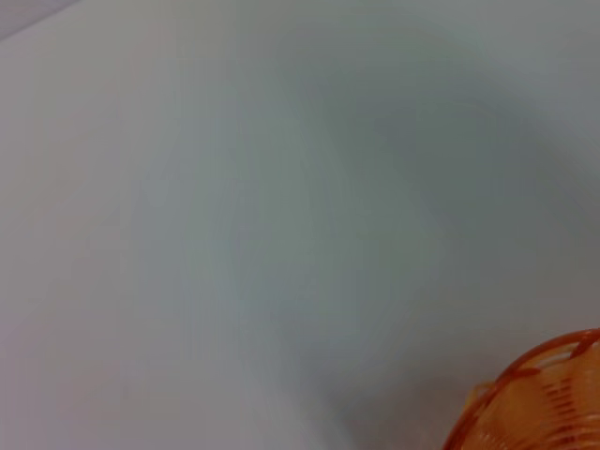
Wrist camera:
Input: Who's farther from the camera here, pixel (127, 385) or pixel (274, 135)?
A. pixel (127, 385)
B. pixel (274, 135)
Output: B
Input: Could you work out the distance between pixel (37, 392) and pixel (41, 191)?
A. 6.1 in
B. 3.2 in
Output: B
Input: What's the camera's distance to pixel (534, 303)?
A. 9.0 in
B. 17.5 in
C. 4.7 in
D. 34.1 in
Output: A
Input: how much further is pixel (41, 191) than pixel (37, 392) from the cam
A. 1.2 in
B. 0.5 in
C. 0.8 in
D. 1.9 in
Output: A
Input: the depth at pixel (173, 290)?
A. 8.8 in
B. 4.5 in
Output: A
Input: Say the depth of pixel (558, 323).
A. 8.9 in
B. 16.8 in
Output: A
